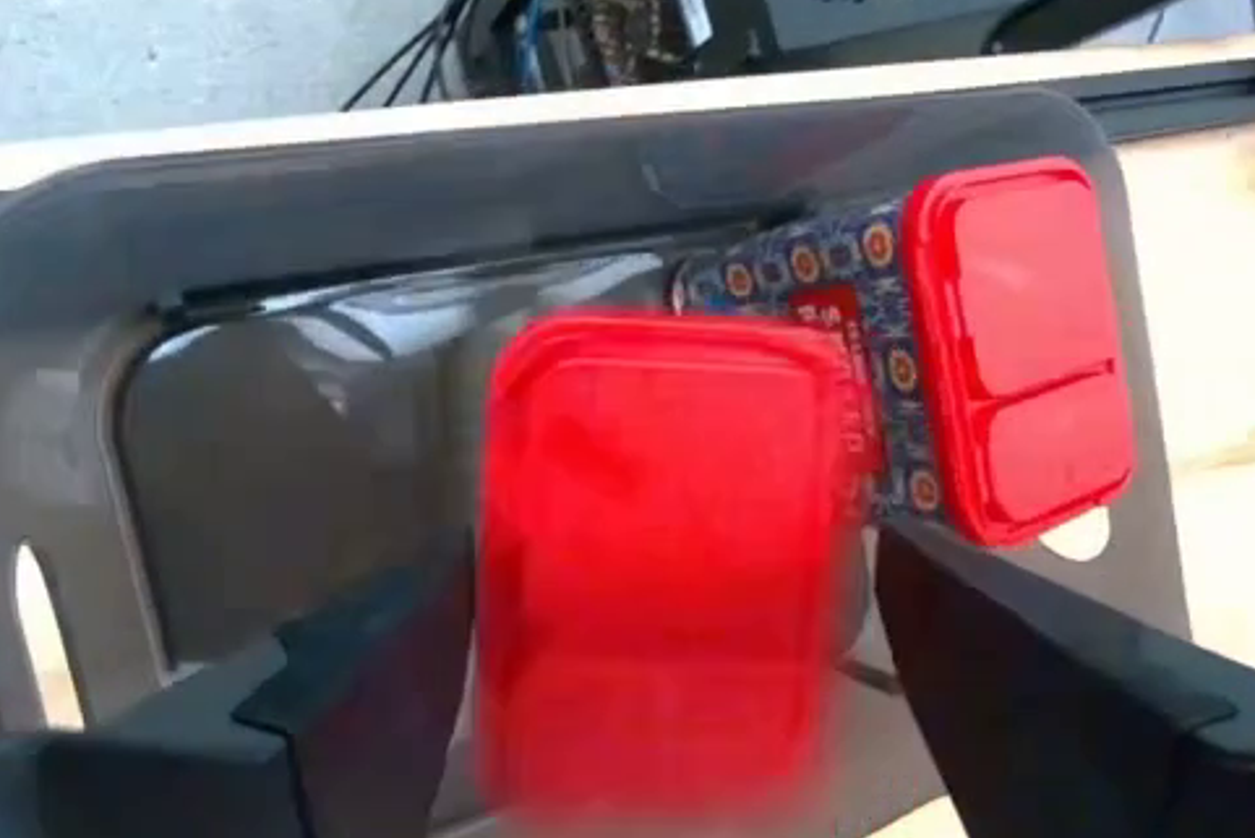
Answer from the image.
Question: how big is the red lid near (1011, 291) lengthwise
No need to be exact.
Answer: Roughly 6 centimeters.

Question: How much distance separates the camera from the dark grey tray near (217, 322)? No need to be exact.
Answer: Roughly 17 centimeters.

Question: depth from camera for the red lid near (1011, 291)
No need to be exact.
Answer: Roughly 14 centimeters.

